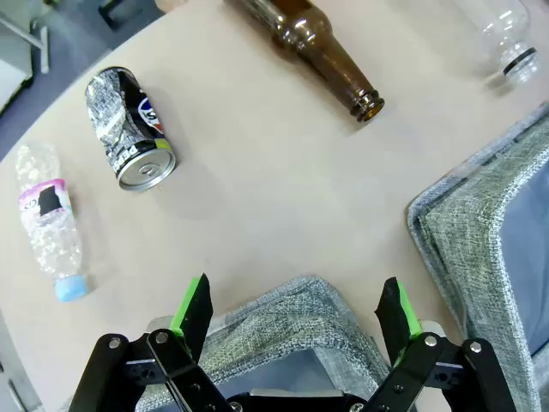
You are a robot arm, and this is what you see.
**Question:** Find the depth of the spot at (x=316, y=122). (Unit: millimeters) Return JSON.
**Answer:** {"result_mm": 243}

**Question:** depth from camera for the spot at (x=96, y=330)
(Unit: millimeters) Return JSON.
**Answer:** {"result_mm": 260}

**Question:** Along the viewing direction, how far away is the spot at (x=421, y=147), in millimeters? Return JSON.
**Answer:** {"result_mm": 229}

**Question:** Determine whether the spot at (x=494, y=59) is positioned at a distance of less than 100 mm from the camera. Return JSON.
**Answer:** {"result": false}

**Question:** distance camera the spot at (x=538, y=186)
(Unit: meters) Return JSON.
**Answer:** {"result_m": 0.208}

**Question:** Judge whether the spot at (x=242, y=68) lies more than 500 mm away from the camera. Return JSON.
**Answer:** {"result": false}

